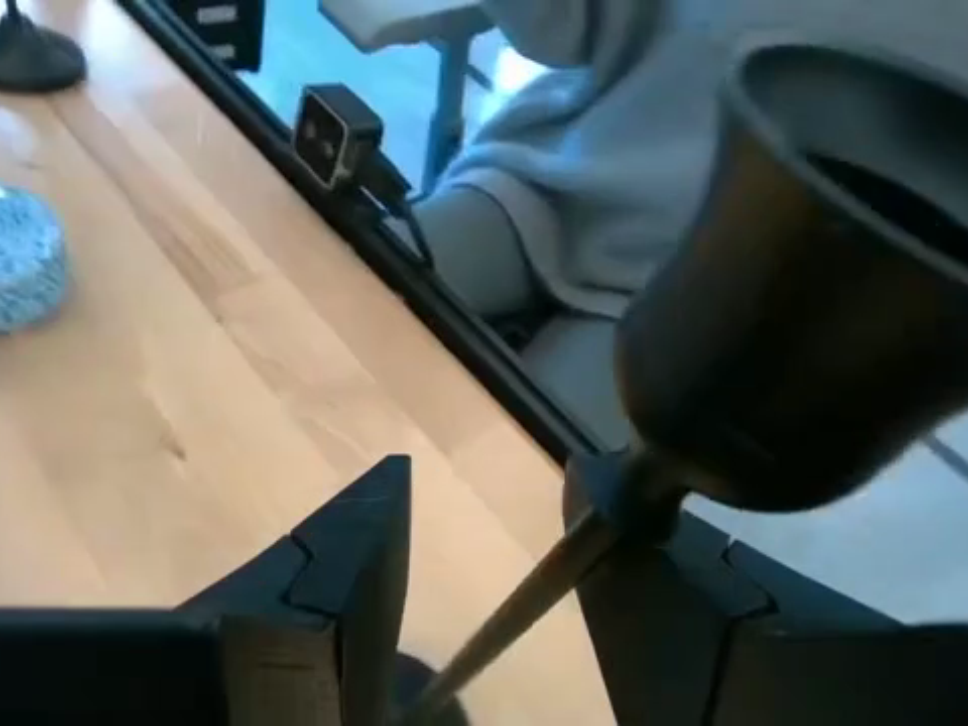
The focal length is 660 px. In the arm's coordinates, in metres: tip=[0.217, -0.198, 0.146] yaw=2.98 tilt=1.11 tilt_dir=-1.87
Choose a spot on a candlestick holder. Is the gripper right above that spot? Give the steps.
Candlestick holder: pixel (823, 285)
Where the gripper would land: (485, 483)
Gap right in the image: about 0.003 m
Gap up in the image: about -0.021 m (measured parallel to the ground, though from here the point appears above the landing spot)
Image right, in the arm's axes = (cos(yaw), sin(yaw)) = (cos(2.98), sin(2.98)) = (-0.987, 0.161)
Image up, in the arm's axes = (-sin(yaw), cos(yaw)) = (-0.161, -0.987)
Move = gap right * image right + gap up * image up = 0.003 * (-0.987, 0.161) + (-0.021) * (-0.161, -0.987) = (0.000, 0.021) m
Target = tip + move = (0.217, -0.198) + (0.000, 0.021) = (0.217, -0.177) m
Length of the move = sqrt(0.000^2 + 0.021^2) = 0.021 m
Lined up (within 0.02 m)? 0.021 >= 0.02, so no
